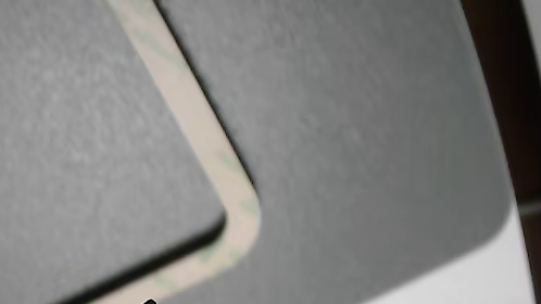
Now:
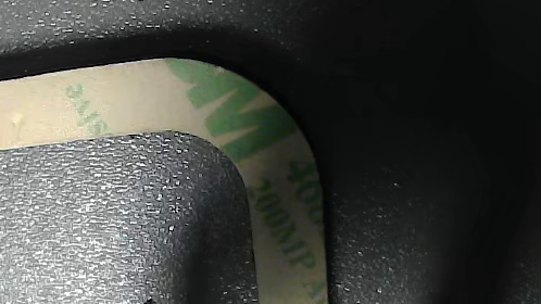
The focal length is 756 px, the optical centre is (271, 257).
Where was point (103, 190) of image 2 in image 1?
out of view
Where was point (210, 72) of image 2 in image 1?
out of view
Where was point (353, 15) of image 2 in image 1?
out of view
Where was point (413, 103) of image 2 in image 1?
out of view
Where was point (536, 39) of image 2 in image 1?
out of view
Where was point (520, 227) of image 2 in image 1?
out of view
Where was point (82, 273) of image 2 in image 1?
out of view
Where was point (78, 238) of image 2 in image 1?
out of view
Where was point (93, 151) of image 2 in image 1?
out of view
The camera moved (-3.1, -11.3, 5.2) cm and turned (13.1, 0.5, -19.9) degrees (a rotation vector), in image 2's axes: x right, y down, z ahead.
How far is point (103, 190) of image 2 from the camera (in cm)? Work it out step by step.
Match in image 1: out of view, so can't triangulate
Estimated depth ≈ 11.9 cm
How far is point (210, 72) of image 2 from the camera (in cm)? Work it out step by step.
Match in image 1: out of view, so can't triangulate
Estimated depth ≈ 10.6 cm
